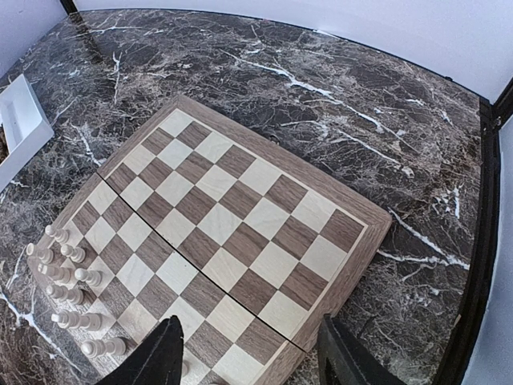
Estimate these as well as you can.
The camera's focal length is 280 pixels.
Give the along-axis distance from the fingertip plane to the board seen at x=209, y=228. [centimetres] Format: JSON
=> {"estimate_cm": 14.4}
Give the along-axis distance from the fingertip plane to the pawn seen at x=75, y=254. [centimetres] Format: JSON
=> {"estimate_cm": 11.9}
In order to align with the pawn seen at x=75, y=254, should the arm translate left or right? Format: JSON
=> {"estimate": "left"}
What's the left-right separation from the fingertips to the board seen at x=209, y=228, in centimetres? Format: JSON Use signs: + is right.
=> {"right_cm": -3.6}
